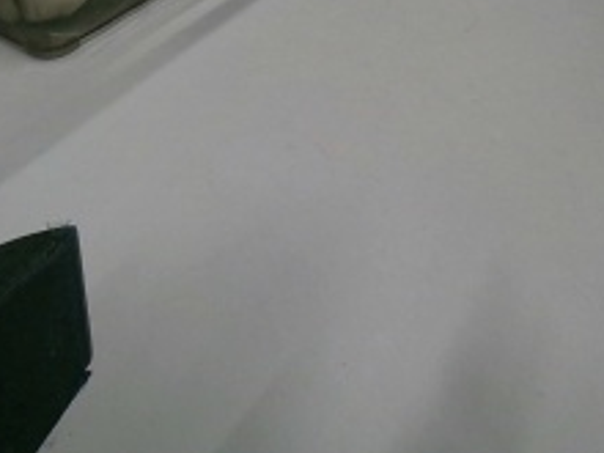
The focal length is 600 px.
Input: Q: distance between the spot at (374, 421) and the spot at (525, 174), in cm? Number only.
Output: 10.0
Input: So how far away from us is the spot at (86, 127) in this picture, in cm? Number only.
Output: 19.2
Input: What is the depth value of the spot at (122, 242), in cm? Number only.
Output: 16.4
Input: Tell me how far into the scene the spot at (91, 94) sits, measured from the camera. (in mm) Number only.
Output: 203
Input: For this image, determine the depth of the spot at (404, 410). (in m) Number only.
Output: 0.139
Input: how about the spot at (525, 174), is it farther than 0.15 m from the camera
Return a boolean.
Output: true
